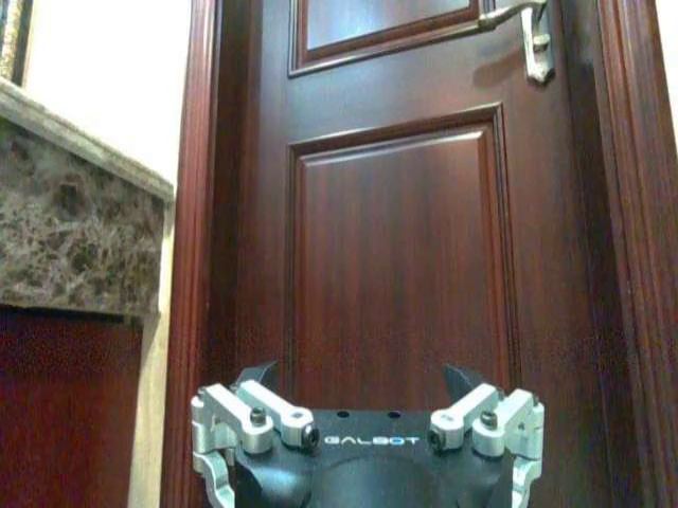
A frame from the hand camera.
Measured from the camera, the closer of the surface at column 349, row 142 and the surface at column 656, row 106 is the surface at column 656, row 106.
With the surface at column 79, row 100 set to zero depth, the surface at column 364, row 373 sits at -185 millimeters.
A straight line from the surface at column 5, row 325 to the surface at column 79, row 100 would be 569 millimeters long.
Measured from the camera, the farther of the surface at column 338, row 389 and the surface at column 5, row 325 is the surface at column 338, row 389.
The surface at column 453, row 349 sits 640 millimeters from the camera.
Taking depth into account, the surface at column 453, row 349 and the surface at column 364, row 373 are 173 millimeters apart.
